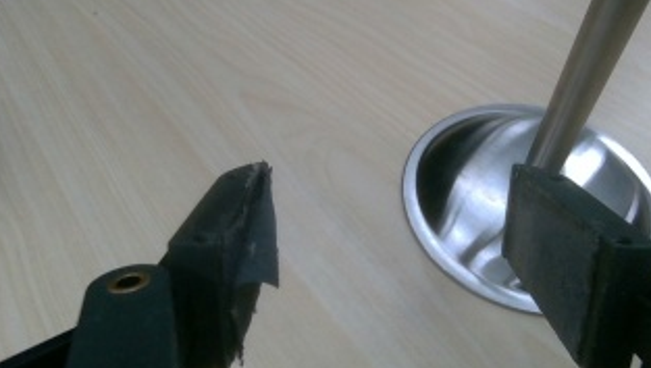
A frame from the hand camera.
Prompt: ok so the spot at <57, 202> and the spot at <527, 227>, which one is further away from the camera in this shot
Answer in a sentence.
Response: Between the spot at <57, 202> and the spot at <527, 227>, the object deeper in the scene is the spot at <57, 202>.

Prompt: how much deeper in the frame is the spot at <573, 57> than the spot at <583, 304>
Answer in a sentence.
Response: Relative to the spot at <583, 304>, the spot at <573, 57> is further back by 104 mm.

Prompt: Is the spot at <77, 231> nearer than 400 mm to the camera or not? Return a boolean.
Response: True

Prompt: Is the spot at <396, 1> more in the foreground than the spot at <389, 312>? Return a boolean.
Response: False

